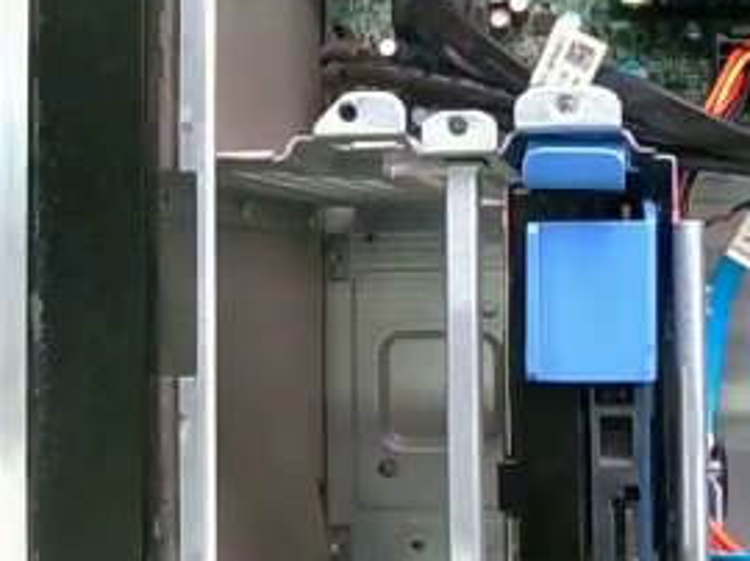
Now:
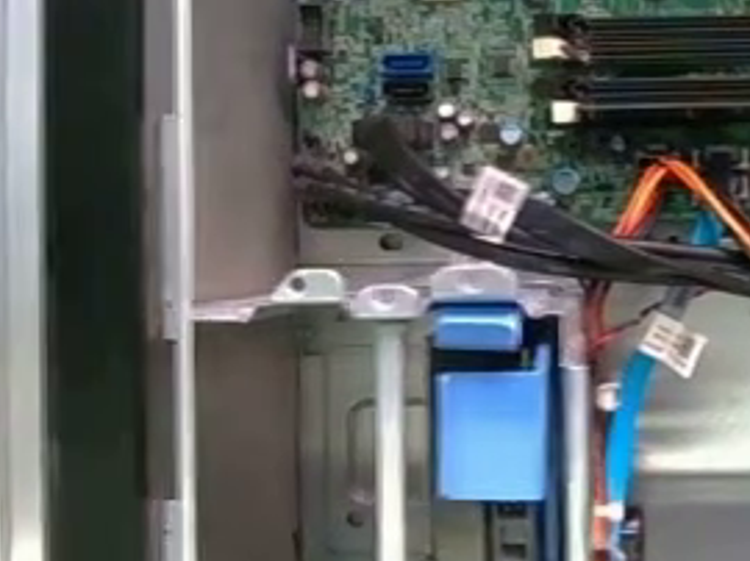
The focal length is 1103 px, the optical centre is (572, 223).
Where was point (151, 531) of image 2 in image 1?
[163, 419]
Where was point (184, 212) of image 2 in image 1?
[208, 15]
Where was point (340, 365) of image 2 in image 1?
[370, 292]
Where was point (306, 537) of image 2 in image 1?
[333, 488]
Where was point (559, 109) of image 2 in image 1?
out of view
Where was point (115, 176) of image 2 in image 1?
out of view
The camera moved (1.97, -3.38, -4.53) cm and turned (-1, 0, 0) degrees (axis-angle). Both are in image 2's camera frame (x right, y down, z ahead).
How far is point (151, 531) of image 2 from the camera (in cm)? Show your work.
Same point in image 1: (163, 419)
Lens distortion: small
With the camera's turn undone = (163, 419) rotated by (1, 0, 0) degrees = (164, 399)
Parallax in y = 399 - 531 = -132 px
Pixels from centre = 399 - 223 = 176 px
Depth = (focal length × move down - pixels from centre × move ahead) / parallax = (1103 × (-3.38) - 176 × (-4.53)) / (-132) = (-3728.14 - (-797.28)) / (-132) = -2930.86 / (-132) = 22.2 cm
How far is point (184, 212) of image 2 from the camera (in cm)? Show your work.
Same point in image 1: (208, 15)
Lens distortion: small
With the camera's turn undone = (208, 15) rotated by (1, 0, 0) degrees = (207, -5)
Parallax in y = -5 - 212 = -217 px
Pixels from centre = -5 - 223 = -228 px
Depth = (focal length × move down - pixels from centre × move ahead) / parallax = (1103 × (-3.38) - (-228) × (-4.53)) / (-217) = (-3728.14 - 1032.84) / (-217) = -4760.98 / (-217) = 21.9 cm
